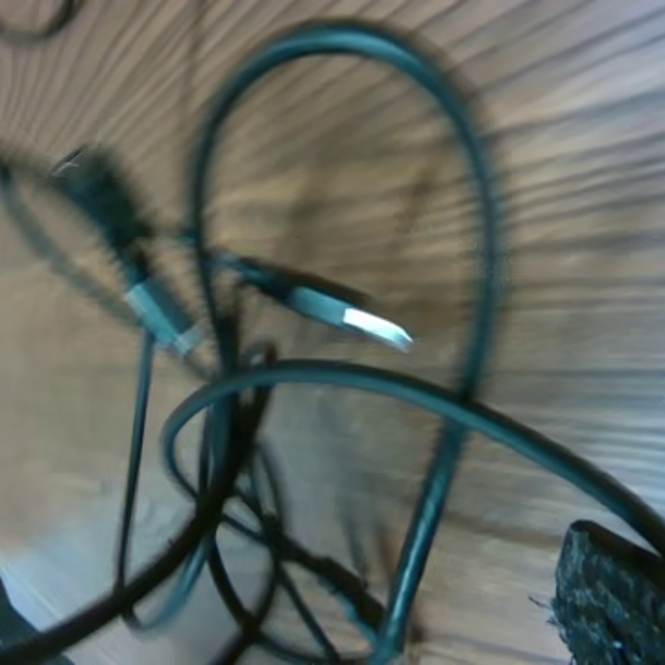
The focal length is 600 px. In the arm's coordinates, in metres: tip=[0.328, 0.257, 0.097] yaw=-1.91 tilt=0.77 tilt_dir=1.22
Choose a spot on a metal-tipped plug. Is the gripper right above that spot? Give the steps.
Metal-tipped plug: pixel (314, 296)
Where the gripper would land: (542, 342)
Error right in the picture: about -0.082 m
Error up in the picture: about -0.008 m, ignoring height (the point only appears above the landing spot because of the viewpoint)
Picture right, in the arm's axes = (cos(yaw), sin(yaw)) = (cos(-1.91), sin(-1.91)) = (-0.333, -0.943)
Picture up, in the arm's axes = (-sin(yaw), cos(yaw)) = (0.943, -0.333)
Move = error right * picture right + error up * picture up = -0.082 * (-0.333, -0.943) + (-0.008) * (0.943, -0.333) = (0.020, 0.080) m
Target = tip + move = (0.328, 0.257) + (0.020, 0.080) = (0.348, 0.337) m
Distance to move = sqrt(0.020^2 + 0.080^2) = 0.082 m
Lined up (within 0.02 m)? 0.082 >= 0.02, so no
